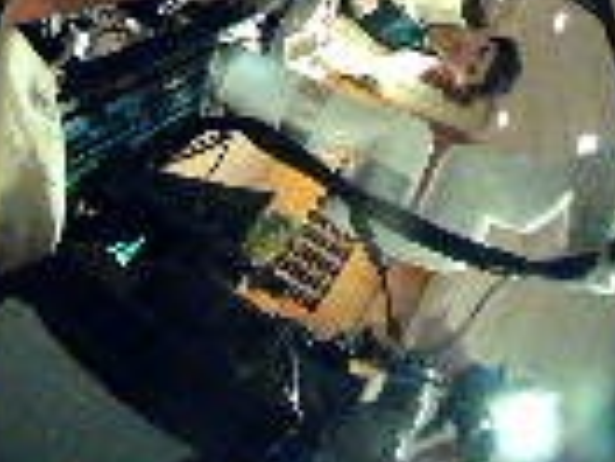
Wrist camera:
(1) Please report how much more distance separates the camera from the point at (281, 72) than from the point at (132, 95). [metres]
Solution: Just about 0.142 m.
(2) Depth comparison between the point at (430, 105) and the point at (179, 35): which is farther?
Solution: The point at (430, 105) is deeper.
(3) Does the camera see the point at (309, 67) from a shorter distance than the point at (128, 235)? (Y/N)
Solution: N.
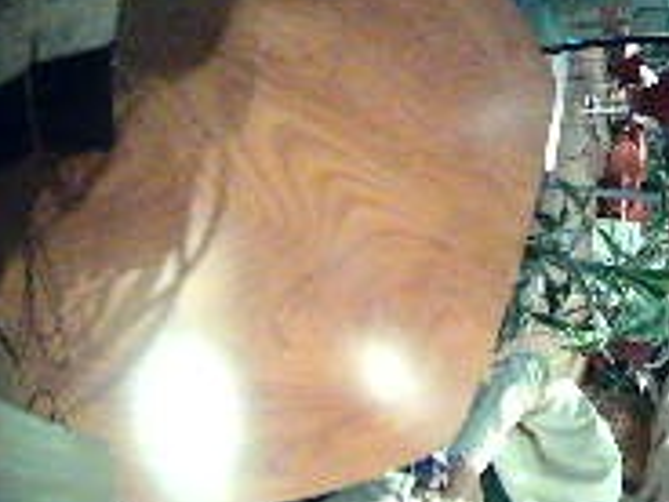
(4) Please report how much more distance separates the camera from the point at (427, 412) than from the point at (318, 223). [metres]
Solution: Just about 0.100 m.
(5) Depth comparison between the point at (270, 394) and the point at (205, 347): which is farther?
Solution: The point at (270, 394) is deeper.
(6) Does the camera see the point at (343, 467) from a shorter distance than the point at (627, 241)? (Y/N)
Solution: Y.
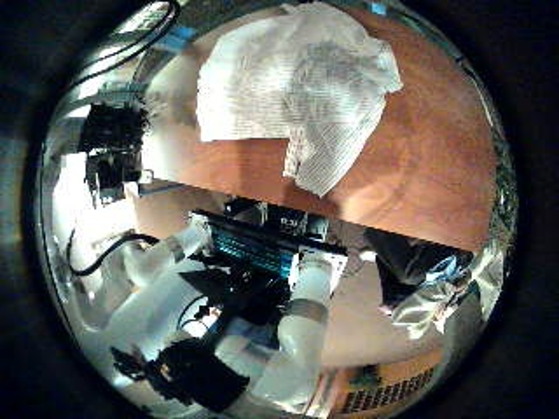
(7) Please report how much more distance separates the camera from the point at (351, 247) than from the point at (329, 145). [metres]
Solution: Just about 0.777 m.
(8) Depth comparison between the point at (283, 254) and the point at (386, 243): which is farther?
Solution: The point at (386, 243) is deeper.
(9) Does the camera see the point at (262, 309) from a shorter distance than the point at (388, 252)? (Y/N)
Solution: Y.
